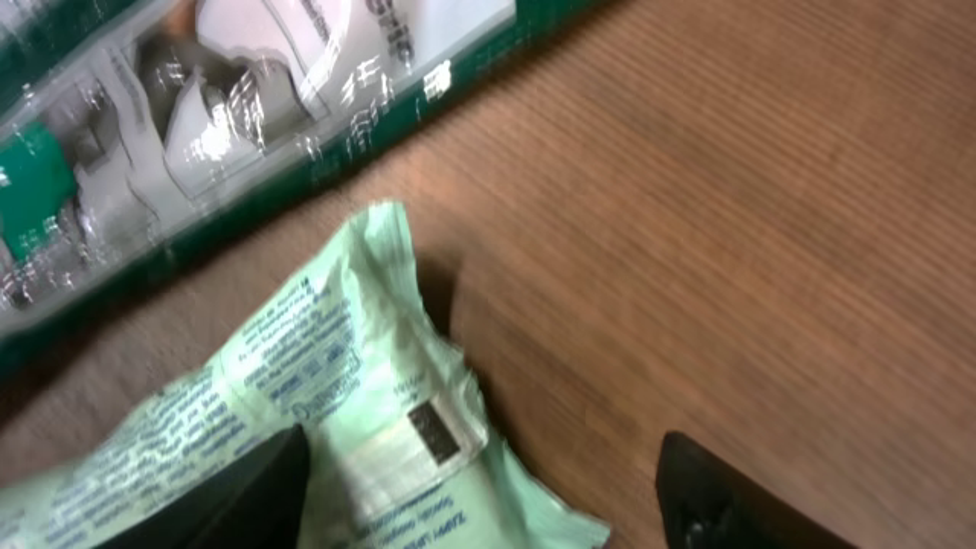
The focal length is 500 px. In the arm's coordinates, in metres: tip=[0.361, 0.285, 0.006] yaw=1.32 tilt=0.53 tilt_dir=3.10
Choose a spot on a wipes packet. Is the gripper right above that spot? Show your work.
Wipes packet: pixel (337, 363)
Going straight down, the gripper lands at: (482, 454)
Gap right in the picture ≈ -0.026 m
Gap up in the picture ≈ 0.018 m
Picture right, in the arm's axes = (cos(yaw), sin(yaw)) = (cos(1.32), sin(1.32)) = (0.248, 0.969)
Picture up, in the arm's axes = (-sin(yaw), cos(yaw)) = (-0.969, 0.248)
Move = gap right * picture right + gap up * picture up = -0.026 * (0.248, 0.969) + 0.018 * (-0.969, 0.248) = (-0.024, -0.021) m
New position = tip + move = (0.361, 0.285) + (-0.024, -0.021) = (0.337, 0.264) m
Distance to move = sqrt((-0.024)^2 + (-0.021)^2) = 0.032 m
Lined up (within 0.02 m)? 0.032 >= 0.02, so no
